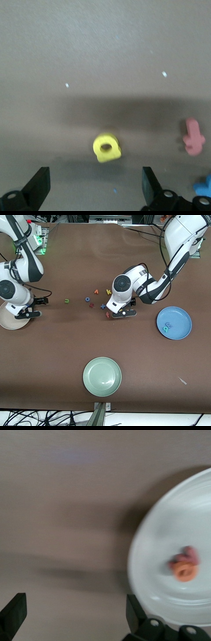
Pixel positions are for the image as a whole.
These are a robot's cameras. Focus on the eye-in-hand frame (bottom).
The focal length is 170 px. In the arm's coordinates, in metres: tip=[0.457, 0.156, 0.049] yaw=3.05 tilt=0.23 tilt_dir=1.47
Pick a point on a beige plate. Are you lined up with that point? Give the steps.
Beige plate: at (193, 605)
Spot straight below the gripper: (80, 567)
Error right in the image ≈ 0.153 m
Error up in the image ≈ -0.054 m
Image right, in the arm's axes = (cos(yaw), sin(yaw)) = (cos(3.05), sin(3.05)) = (-0.996, 0.091)
Image up, in the arm's axes = (-sin(yaw), cos(yaw)) = (-0.091, -0.996)
Move = error right * image right + error up * image up = 0.153 * (-0.996, 0.091) + (-0.054) * (-0.091, -0.996) = (-0.147, 0.068) m
New position = tip + move = (0.457, 0.156) + (-0.147, 0.068) = (0.310, 0.224) m
Distance to move = sqrt((-0.147)^2 + 0.068^2) = 0.162 m
Lined up (within 0.02 m)? 0.162 >= 0.02, so no
